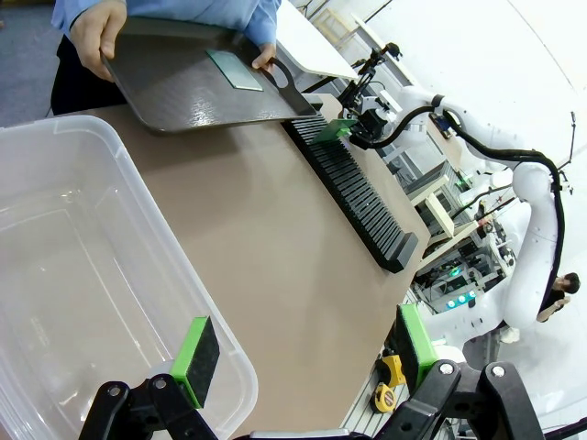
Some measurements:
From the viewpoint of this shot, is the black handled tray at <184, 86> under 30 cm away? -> nope
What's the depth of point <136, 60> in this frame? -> 40.2 cm
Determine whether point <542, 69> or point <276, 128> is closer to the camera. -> point <276, 128>
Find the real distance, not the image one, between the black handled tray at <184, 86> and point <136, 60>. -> 8.7 cm
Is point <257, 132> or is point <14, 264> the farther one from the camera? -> point <257, 132>
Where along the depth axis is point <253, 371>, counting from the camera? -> 28.0 cm
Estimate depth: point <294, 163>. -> 70.5 cm
